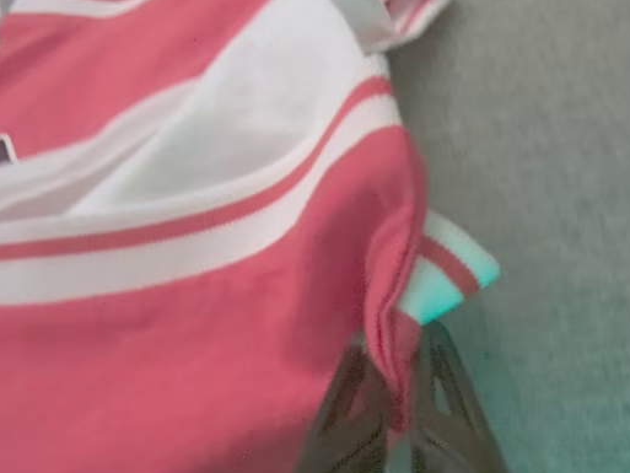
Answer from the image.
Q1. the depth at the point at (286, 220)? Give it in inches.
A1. 5.0

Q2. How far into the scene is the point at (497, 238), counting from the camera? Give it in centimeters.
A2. 13.2

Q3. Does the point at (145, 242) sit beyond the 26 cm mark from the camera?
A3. nope

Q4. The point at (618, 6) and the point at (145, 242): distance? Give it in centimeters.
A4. 13.5

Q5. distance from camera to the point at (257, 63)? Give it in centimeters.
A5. 13.9

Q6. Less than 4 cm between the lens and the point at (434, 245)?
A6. nope

